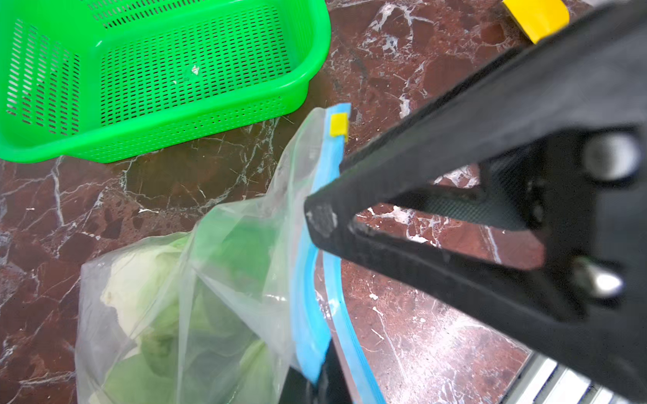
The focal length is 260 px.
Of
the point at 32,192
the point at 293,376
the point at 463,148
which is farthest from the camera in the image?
the point at 32,192

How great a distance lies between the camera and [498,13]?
36.5 centimetres

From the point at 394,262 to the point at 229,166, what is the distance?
0.308 m

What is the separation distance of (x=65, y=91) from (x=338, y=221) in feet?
1.524

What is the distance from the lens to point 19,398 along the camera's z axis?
0.933ft

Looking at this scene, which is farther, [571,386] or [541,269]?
[571,386]

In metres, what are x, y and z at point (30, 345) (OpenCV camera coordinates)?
(-0.346, 0.158, 0.297)

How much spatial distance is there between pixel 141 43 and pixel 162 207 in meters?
0.251

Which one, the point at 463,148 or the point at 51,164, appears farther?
the point at 51,164

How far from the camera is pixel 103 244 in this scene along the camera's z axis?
1.053ft

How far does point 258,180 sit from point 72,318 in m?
0.268

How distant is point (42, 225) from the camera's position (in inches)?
13.09

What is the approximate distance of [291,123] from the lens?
1.133ft

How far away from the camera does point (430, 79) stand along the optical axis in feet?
1.140

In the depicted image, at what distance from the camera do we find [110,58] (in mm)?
384

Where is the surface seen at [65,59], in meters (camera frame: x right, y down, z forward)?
(-0.358, -0.185, 0.351)

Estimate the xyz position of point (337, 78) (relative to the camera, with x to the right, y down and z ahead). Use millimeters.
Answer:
(20, -160, 357)

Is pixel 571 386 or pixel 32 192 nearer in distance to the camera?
pixel 571 386

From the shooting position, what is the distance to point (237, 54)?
371 mm

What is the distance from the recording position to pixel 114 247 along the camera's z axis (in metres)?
0.319

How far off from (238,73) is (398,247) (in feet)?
1.226

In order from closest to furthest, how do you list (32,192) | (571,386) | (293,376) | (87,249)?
(293,376) < (571,386) < (87,249) < (32,192)
